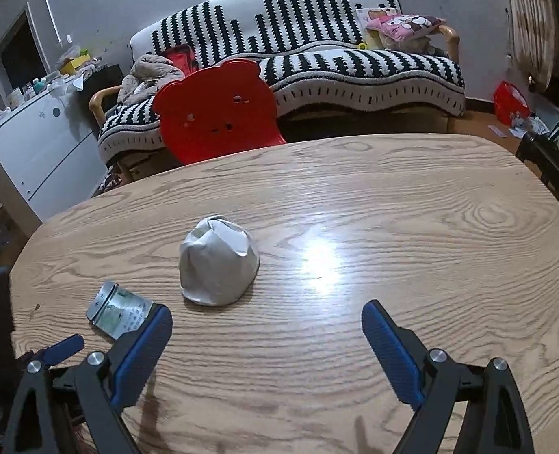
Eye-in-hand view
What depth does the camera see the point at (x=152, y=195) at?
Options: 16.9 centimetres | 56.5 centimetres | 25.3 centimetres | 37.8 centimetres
37.8 centimetres

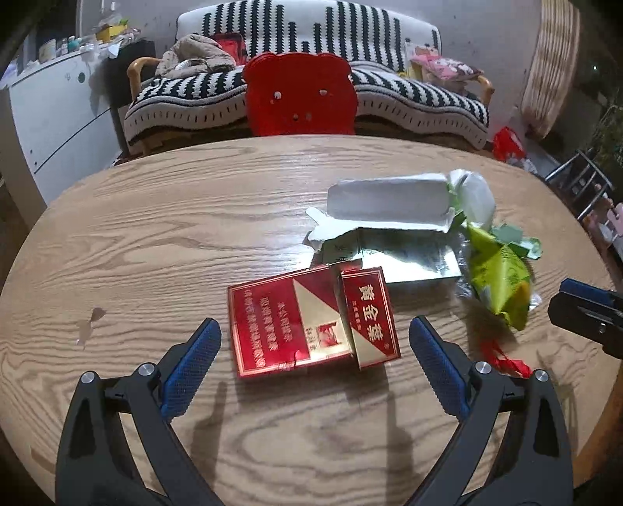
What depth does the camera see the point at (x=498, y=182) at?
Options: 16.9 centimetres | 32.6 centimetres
32.6 centimetres

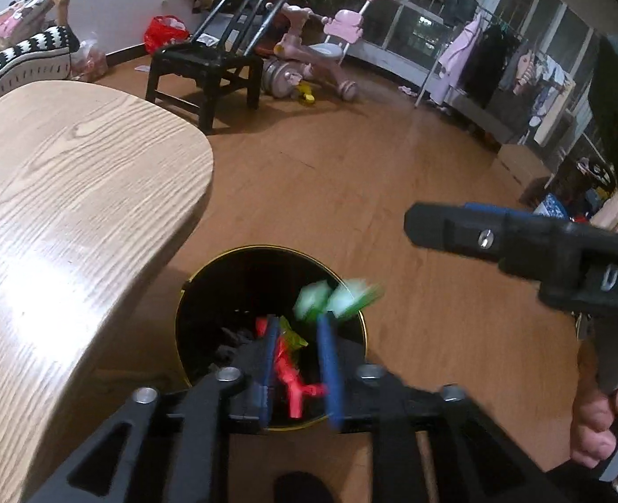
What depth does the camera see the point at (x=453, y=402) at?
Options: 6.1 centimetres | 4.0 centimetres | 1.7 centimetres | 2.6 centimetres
6.1 centimetres

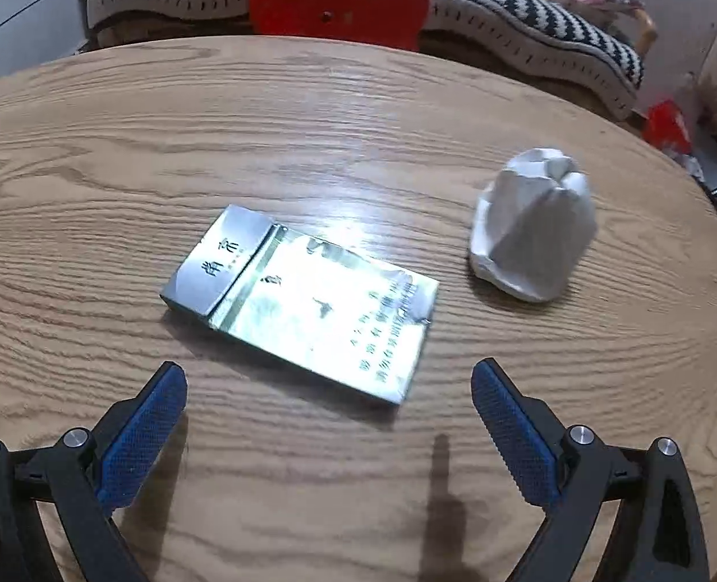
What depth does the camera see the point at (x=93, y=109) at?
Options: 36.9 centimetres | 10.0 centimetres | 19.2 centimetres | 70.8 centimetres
19.2 centimetres

